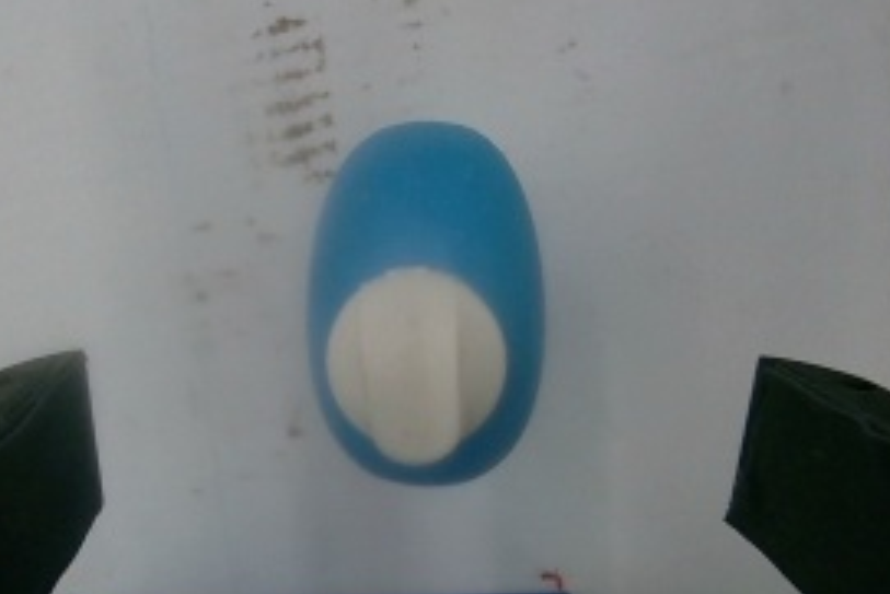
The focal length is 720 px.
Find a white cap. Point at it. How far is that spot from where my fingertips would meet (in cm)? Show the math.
Where the fingertips would meet: pixel (402, 379), depth ≈ 11.4 cm
White cap: pixel (415, 362), depth ≈ 12.4 cm
Forward = object depth - fingertip depth = 12.4 - 11.4 = 1.0 cm
Right of the fingertips ≈ 0.3 cm
Down from the fingertips ≈ -0.2 cm
Straight-line distance = sqrt(forward^2 + right^2 + down^2) = sqrt(1.0^2 + 0.3^2 + (-0.2)^2) = 1.1 cm
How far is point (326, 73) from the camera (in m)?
0.308
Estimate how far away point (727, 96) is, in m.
0.285
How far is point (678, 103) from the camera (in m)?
0.288
